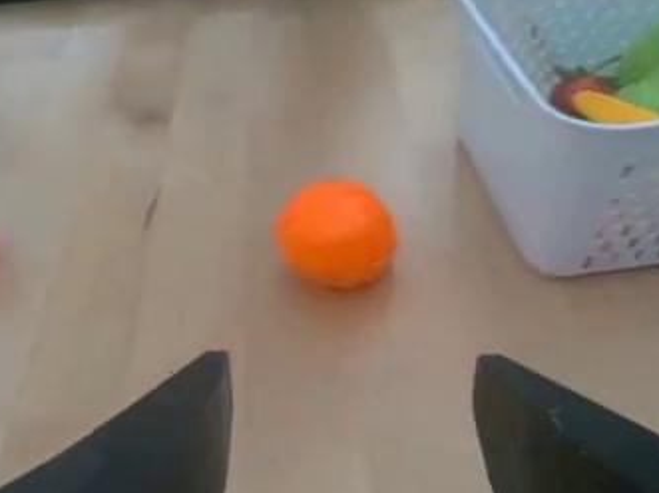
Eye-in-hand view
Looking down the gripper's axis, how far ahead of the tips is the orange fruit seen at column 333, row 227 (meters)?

0.169 m

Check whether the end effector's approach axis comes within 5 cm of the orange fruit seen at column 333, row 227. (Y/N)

Y

